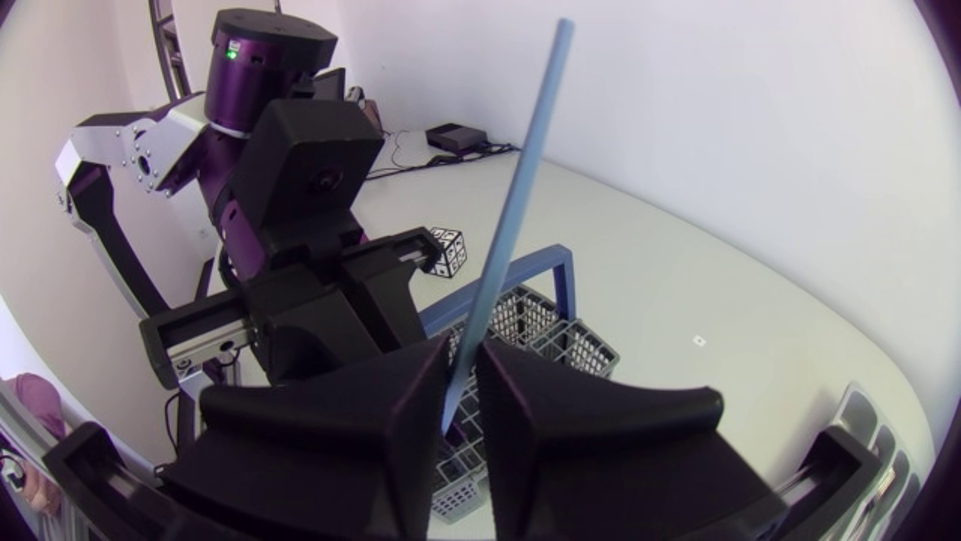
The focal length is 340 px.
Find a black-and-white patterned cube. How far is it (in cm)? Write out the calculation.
Pixel: (455, 248)
Edges: (447, 277), (449, 230)
Span in pixels = sqrt((449 - 447)^2 + (277 - 230)^2) = 47 px
True span ≈ 8.0 cm
Depth = focal length * true span / span in pixels = 340 * 8.0 / 47 = 57.9 cm
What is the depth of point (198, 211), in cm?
216.0
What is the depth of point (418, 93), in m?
1.50
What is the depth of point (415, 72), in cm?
142.1
